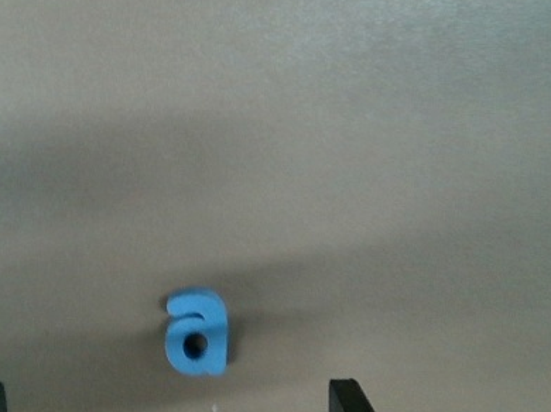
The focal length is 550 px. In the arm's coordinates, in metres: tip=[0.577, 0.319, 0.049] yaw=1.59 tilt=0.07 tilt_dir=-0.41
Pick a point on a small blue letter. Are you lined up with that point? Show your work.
Small blue letter: pixel (197, 332)
Spot straight below the gripper: (178, 325)
Offset right in the picture ≈ 0.007 m
Offset up in the picture ≈ -0.003 m
Picture right, in the arm's axes = (cos(yaw), sin(yaw)) = (cos(1.59), sin(1.59)) = (-0.019, 1.000)
Picture up, in the arm's axes = (-sin(yaw), cos(yaw)) = (-1.000, -0.019)
Move = offset right * picture right + offset up * picture up = 0.007 * (-0.019, 1.000) + (-0.003) * (-1.000, -0.019) = (0.003, 0.007) m
New position = tip + move = (0.577, 0.319) + (0.003, 0.007) = (0.580, 0.326) m
Distance to move = sqrt(0.003^2 + 0.007^2) = 0.008 m
Lined up (within 0.02 m)? 0.008 < 0.02, so yes
